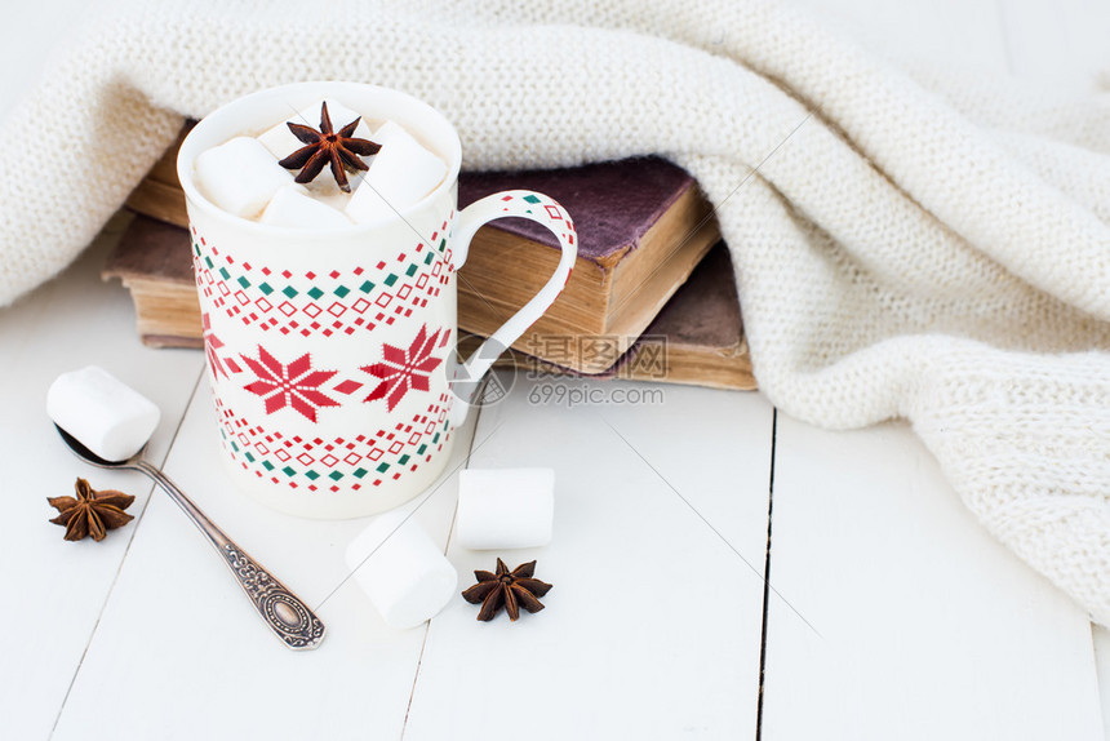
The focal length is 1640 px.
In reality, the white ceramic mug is 4 inches wide.
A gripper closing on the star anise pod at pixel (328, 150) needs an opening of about 1 inch.
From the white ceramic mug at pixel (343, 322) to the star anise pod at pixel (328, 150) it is 2 inches.
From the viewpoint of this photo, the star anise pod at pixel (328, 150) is 18 inches away.
